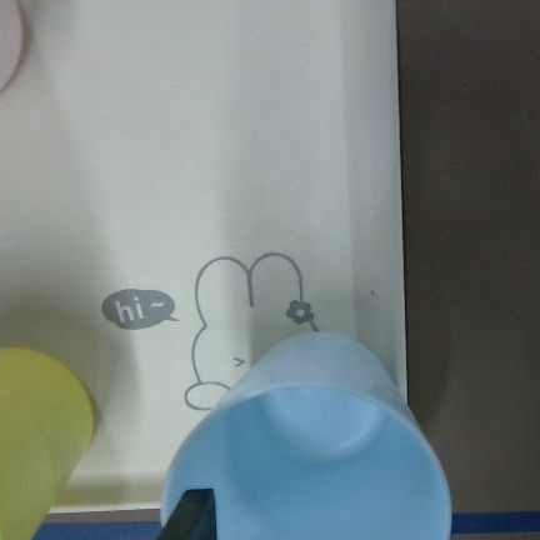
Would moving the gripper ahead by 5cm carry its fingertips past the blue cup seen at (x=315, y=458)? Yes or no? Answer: no
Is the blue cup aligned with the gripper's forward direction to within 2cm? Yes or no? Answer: no
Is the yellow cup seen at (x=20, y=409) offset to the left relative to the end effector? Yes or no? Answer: yes
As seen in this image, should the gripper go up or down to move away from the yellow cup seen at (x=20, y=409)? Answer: down
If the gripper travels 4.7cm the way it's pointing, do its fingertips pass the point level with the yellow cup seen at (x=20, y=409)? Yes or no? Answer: yes
